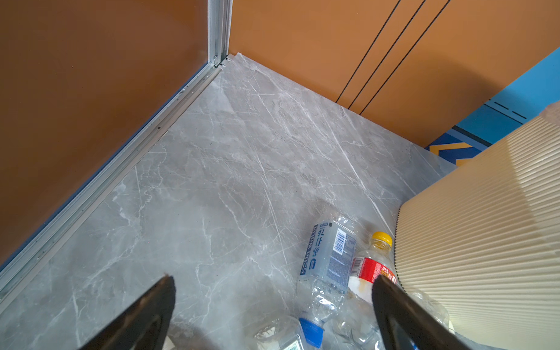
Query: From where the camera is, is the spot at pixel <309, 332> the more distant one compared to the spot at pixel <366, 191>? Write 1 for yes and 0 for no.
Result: 0
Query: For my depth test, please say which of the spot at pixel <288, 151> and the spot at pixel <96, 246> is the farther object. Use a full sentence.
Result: Of the pair the spot at pixel <288, 151> and the spot at pixel <96, 246>, the one farther out is the spot at pixel <288, 151>.
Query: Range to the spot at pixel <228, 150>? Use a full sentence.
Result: As far as I can tell, the spot at pixel <228, 150> is 37.9 centimeters from the camera.
